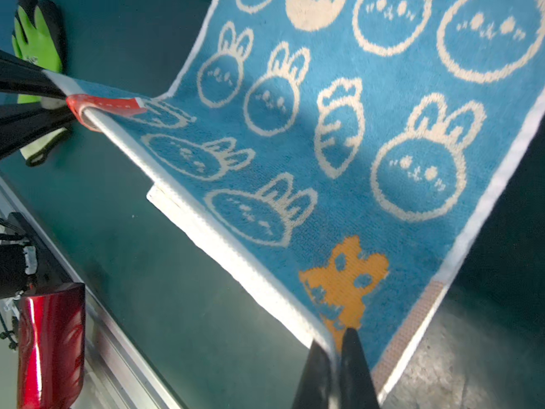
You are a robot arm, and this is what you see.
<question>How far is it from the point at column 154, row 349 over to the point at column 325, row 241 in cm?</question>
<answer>21.7 cm.</answer>
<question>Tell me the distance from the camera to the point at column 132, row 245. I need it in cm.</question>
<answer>30.8 cm.</answer>
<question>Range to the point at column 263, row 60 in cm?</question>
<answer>21.2 cm.</answer>
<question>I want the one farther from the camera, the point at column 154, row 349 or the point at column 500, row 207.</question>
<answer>The point at column 154, row 349.</answer>
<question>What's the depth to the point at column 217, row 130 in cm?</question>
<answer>20.7 cm.</answer>
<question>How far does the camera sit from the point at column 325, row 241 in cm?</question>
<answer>14.0 cm.</answer>
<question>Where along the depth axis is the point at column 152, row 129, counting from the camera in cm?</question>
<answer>16.8 cm.</answer>
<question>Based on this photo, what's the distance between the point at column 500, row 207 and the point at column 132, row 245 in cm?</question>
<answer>31.1 cm.</answer>
